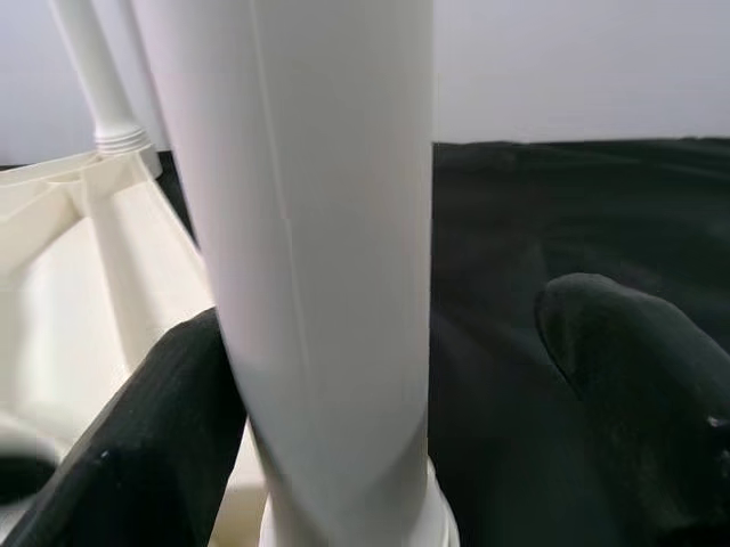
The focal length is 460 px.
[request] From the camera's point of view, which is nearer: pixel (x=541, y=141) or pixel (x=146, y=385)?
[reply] Pixel (x=146, y=385).
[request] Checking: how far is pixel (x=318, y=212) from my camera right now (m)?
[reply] 0.055 metres.
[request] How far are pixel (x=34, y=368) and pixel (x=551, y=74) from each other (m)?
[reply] 0.461 metres.
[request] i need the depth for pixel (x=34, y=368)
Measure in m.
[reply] 0.241 metres.
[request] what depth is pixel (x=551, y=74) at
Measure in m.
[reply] 0.434 metres.
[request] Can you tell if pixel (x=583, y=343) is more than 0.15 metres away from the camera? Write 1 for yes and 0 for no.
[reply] 0
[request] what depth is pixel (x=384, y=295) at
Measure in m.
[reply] 0.062 metres.
